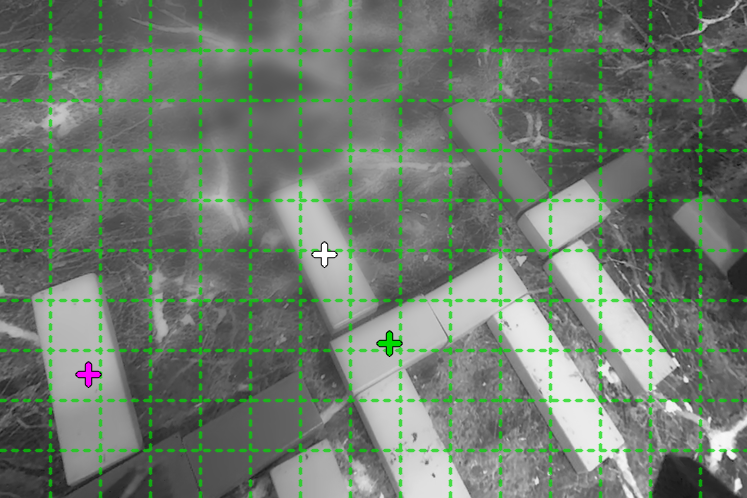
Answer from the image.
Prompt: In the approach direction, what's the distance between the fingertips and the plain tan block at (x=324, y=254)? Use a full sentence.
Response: The plain tan block at (x=324, y=254) lies ahead of the gripper tips, along the gripper axis, by 7.3 in.

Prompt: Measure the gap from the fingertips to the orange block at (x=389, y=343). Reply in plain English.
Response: Straight-line range from the fingertips to the orange block at (x=389, y=343): 7.1 in.

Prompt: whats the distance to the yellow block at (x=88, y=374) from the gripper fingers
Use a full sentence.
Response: Distance from the claw tips to the yellow block at (x=88, y=374) is estimated at 8.3 in.

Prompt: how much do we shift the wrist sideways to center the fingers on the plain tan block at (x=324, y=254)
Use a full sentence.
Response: With respect to the gripper tips, the lateral displacement of the plain tan block at (x=324, y=254) is 1.9 in left.

